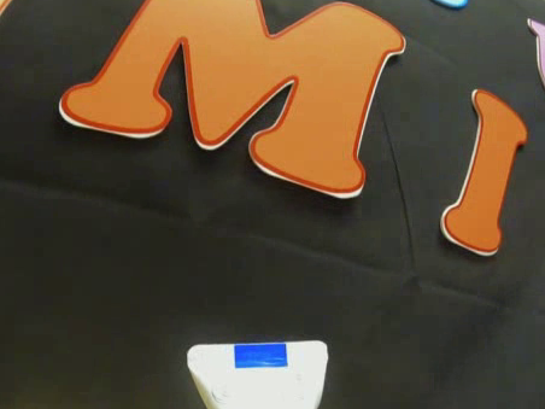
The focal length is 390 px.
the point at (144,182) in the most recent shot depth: 416 millimeters
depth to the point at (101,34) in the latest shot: 396 millimeters
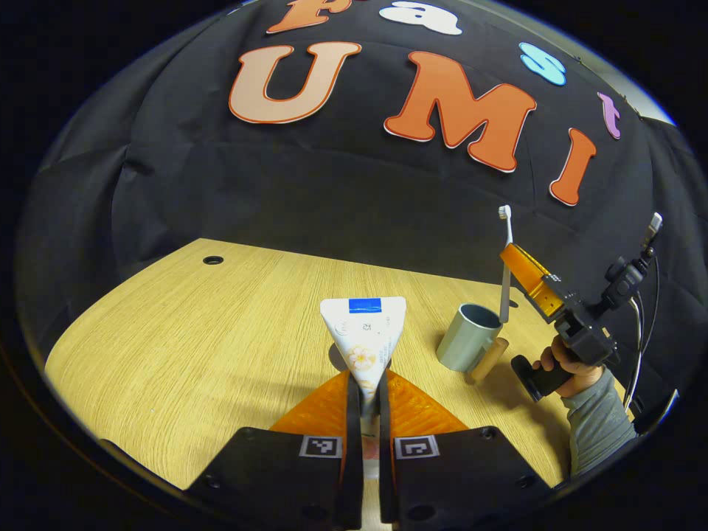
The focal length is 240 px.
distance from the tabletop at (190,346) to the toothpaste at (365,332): 306 millimeters
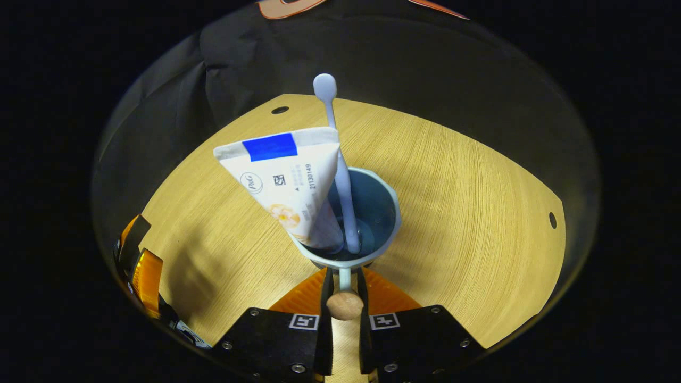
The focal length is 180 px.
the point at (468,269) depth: 193 millimeters
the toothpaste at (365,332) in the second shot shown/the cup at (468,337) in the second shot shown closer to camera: the toothpaste
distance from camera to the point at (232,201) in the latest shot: 279 millimeters
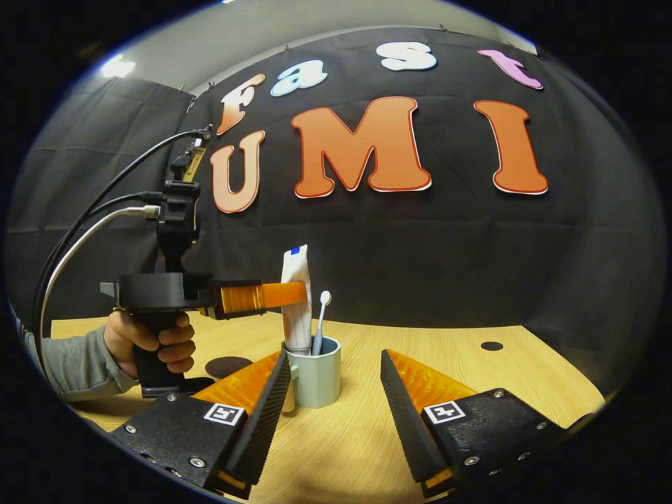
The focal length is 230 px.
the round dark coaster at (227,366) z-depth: 316 millimeters
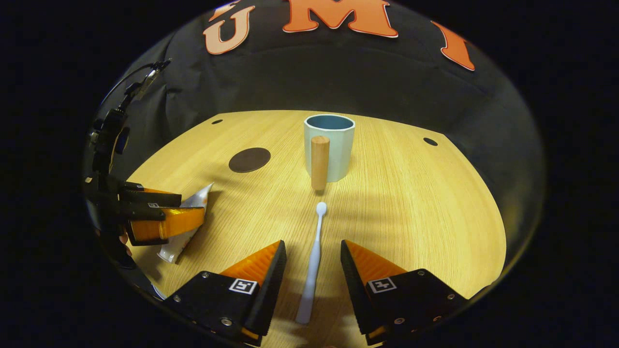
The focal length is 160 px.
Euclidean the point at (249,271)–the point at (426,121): 640 millimeters
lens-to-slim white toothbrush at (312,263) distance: 143 millimeters
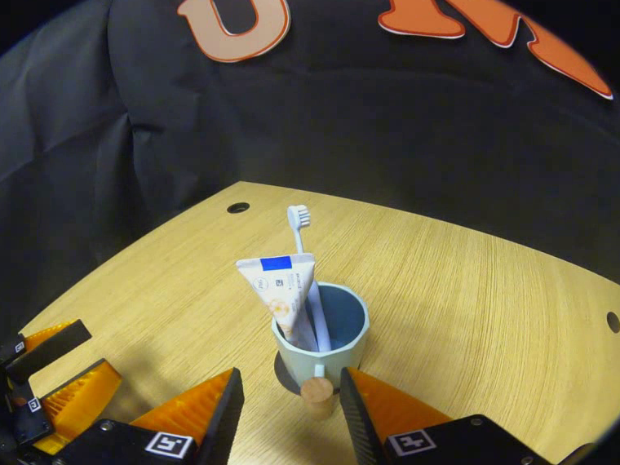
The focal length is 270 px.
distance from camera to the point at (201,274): 439 millimeters
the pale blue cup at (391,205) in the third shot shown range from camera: 122 millimeters
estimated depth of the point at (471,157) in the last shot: 372 millimeters
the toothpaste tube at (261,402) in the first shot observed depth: 107 millimeters
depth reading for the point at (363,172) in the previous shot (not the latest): 263 millimeters
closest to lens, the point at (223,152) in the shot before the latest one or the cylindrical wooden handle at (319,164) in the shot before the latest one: the cylindrical wooden handle at (319,164) in the shot before the latest one
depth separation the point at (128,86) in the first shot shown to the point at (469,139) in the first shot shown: 195 millimeters
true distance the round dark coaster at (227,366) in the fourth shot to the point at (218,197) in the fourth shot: 615 millimeters
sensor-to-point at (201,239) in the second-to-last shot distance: 163 millimeters
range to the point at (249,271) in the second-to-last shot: 85 millimeters
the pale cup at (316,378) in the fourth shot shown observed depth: 220 millimeters
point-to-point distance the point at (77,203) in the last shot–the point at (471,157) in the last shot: 921 millimeters
